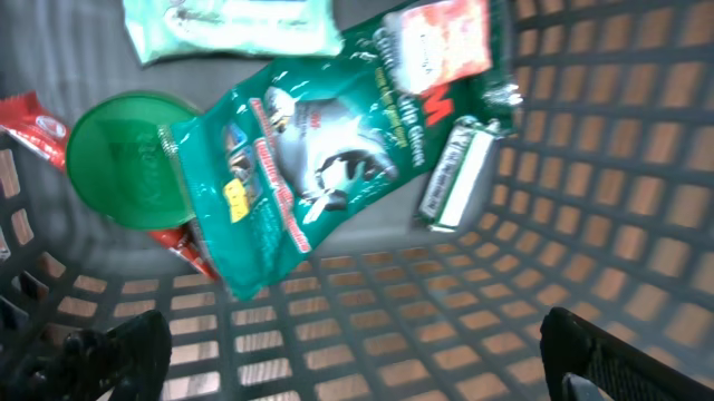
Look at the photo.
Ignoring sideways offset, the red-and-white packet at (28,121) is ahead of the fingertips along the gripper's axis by 0.126m.
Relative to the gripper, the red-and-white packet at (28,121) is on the left.
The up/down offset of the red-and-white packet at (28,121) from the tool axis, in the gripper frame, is 0.024m up.
